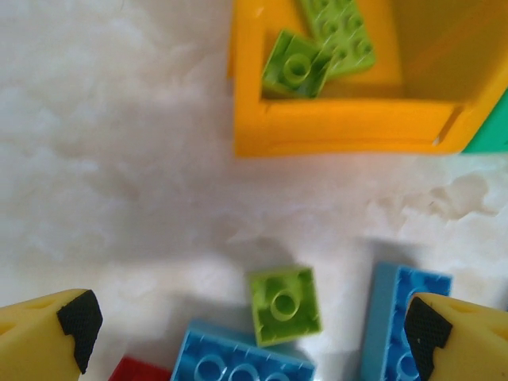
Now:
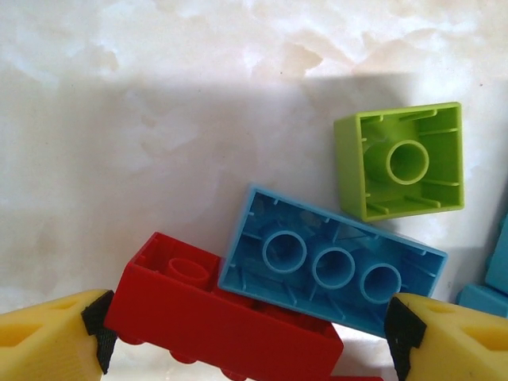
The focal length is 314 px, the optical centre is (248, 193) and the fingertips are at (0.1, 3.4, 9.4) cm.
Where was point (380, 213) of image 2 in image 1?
[270, 339]
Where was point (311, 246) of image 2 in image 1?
[226, 367]
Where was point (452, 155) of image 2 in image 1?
[311, 298]
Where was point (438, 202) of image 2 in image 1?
[305, 330]
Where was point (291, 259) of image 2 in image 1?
[213, 377]
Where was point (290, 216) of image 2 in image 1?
[212, 347]
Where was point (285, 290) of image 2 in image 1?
out of view
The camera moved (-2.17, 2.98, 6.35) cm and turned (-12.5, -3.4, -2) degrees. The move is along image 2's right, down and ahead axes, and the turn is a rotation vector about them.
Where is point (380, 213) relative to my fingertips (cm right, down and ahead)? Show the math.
Same point in image 1: (270, 339)
Lens distortion: small
Corrected for the turn = (270, 339) rotated by (12.5, 3.4, 2) degrees = (283, 264)
Shift in x = 283 − 380 = -97 px
Pixels from centre = 283 − 248 = 35 px
Depth = (focal length × move right − pixels from centre × move ahead) / shift = (314 × (-2.17) − 35 × 6.35) / (-97) = (-681.38 − 222.25) / (-97) = -903.63 / (-97) = 9.3 cm
Right of the camera = (x − centre x) × depth / focal length = (380 − 248) × 9.3 / 314 = 3.9 cm
Down from the camera = (y − centre y) × depth / focal length = (213 − 193) × 9.3 / 314 = 0.6 cm
Offset = (right, down, depth) − fingertips = (3.9, 0.6, 9.3) − (0.1, 3.4, 9.4) = (3.8, -2.8, -0.1) cm
Is that point where the fingertips would close? no
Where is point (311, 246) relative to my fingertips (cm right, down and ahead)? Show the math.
Same point in image 1: (226, 367)
Lens distortion: small
Corrected for the turn = (226, 367) rotated by (12.5, 3.4, 2) degrees = (241, 285)
Shift in x = 241 − 311 = -70 px
Pixels from centre = 241 − 248 = -7 px
Depth = (focal length × move right − pixels from centre × move ahead) / shift = (314 × (-2.17) − (-7) × 6.35) / (-70) = (-681.38 − (-44.45)) / (-70) = -636.93 / (-70) = 9.1 cm
Right of the camera = (x − centre x) × depth / focal length = (311 − 248) × 9.1 / 314 = 1.8 cm
Down from the camera = (y − centre y) × depth / focal length = (246 − 193) × 9.1 / 314 = 1.5 cm
Offset = (right, down, depth) − fingertips = (1.8, 1.5, 9.1) − (0.1, 3.4, 9.4) = (1.7, -1.9, -0.3) cm
Is that point where the fingertips would close? no
